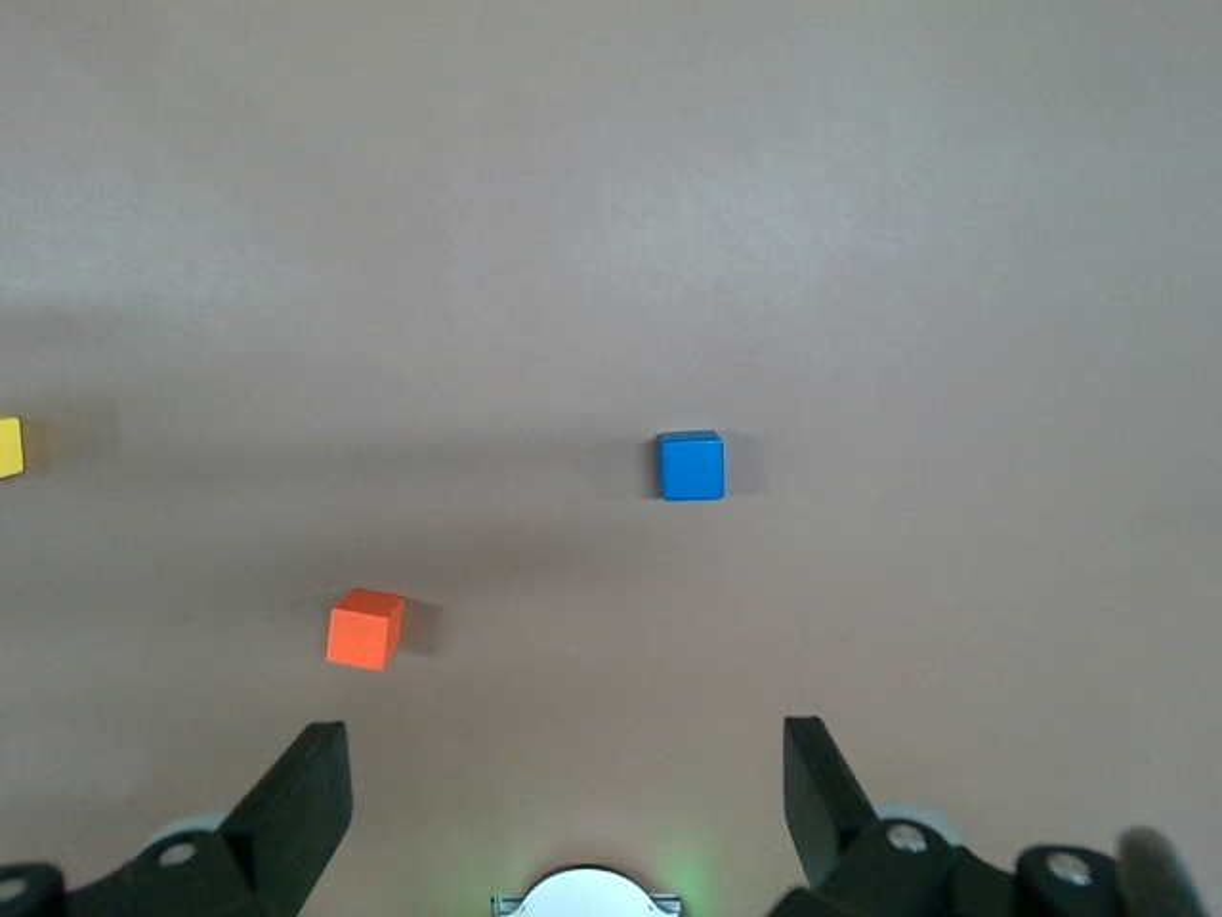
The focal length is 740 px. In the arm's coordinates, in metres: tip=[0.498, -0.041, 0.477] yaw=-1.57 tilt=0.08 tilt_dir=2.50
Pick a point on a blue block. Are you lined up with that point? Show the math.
Blue block: pixel (694, 457)
Going straight down, the gripper lands at: (624, 430)
Offset right in the image ≈ 0.057 m
Offset up in the image ≈ -0.015 m
Image right, in the arm's axes = (cos(yaw), sin(yaw)) = (cos(-1.57), sin(-1.57)) = (0.001, -1.000)
Image up, in the arm's axes = (-sin(yaw), cos(yaw)) = (1.000, 0.001)
Move = offset right * image right + offset up * image up = 0.057 * (0.001, -1.000) + (-0.015) * (1.000, 0.001) = (-0.015, -0.057) m
Target = tip + move = (0.498, -0.041) + (-0.015, -0.057) = (0.483, -0.098) m
Length of the move = sqrt((-0.015)^2 + (-0.057)^2) = 0.059 m
Lined up (within 0.02 m)? 0.059 >= 0.02, so no
